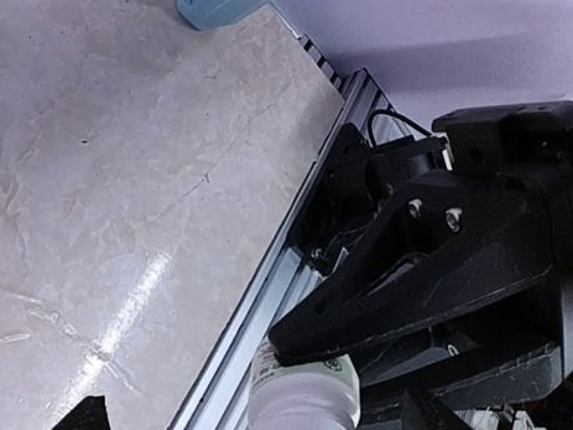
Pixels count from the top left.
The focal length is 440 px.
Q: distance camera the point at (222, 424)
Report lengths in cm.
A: 37
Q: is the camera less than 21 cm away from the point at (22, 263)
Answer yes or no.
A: no
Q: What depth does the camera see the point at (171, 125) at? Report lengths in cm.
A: 38
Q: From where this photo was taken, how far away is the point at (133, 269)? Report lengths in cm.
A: 33
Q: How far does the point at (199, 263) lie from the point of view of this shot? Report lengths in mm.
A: 380
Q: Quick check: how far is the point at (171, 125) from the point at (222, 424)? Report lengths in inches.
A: 11
